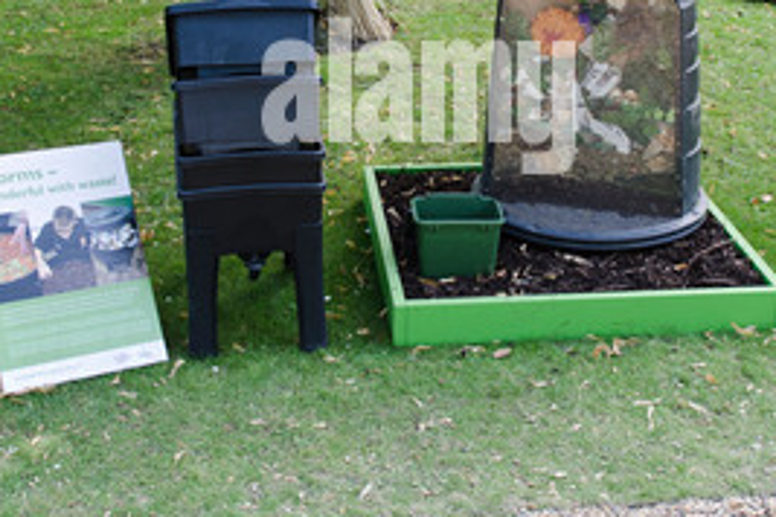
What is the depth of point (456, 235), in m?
3.76
